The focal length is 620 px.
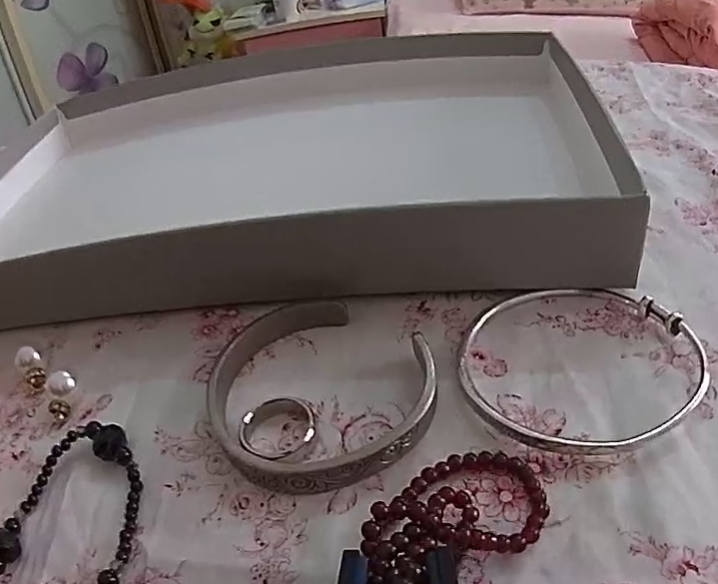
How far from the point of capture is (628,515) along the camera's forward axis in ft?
0.417

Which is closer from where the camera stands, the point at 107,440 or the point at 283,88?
the point at 107,440

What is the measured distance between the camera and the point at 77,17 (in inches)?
64.00

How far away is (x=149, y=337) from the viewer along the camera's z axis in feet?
0.682

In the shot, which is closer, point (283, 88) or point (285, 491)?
point (285, 491)

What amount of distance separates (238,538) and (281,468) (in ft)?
0.067

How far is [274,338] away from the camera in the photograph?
19.5 cm

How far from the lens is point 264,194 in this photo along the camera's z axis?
0.272m

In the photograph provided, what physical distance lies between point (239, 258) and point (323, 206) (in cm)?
6.9

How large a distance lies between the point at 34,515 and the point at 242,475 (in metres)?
0.067

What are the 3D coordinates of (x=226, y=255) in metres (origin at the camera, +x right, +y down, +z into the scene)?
(-0.042, -0.013, 0.194)

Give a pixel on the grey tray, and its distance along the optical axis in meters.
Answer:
(250, 264), 0.196 meters

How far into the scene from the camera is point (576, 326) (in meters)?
0.180

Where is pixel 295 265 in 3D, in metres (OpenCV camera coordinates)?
(-0.020, -0.009, 0.194)

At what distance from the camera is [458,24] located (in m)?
1.527

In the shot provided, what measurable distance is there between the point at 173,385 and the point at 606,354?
132mm

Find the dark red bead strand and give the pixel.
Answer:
(457, 504)

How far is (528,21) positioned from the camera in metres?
1.512

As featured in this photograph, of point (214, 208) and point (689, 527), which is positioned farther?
point (214, 208)
